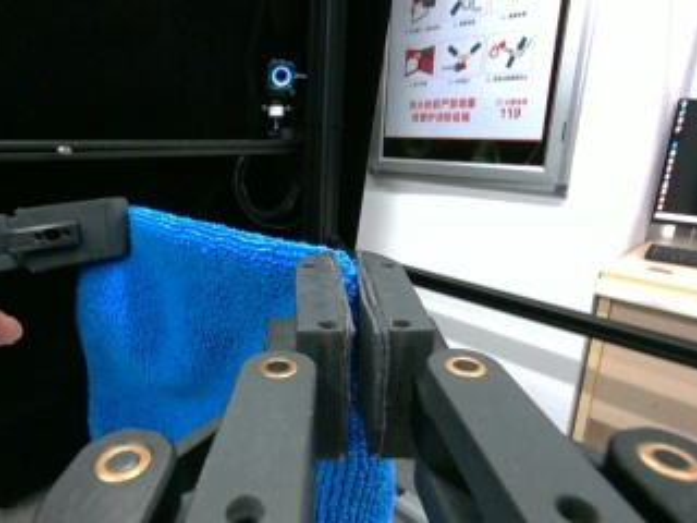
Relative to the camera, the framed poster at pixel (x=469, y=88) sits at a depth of 1.344 meters.
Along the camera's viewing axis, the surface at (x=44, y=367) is 1.116 meters out.
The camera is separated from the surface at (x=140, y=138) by 1.119 meters.
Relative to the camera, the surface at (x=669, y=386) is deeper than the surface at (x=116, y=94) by 0.169 meters.
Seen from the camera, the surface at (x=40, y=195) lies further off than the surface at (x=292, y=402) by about 0.919 meters.
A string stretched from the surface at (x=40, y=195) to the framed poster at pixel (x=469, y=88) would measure 1.125 meters.
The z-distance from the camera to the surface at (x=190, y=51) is 1.162 meters.
